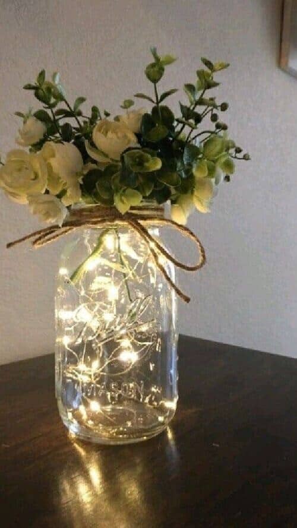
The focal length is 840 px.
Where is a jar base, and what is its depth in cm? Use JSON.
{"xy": [119, 428], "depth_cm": 61.8}
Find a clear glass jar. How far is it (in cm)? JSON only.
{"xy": [114, 338], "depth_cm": 63.8}
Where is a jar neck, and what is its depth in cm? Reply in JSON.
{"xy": [108, 211], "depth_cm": 58.5}
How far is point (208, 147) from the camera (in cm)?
58.3
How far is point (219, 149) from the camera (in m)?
0.584
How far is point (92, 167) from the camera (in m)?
0.572
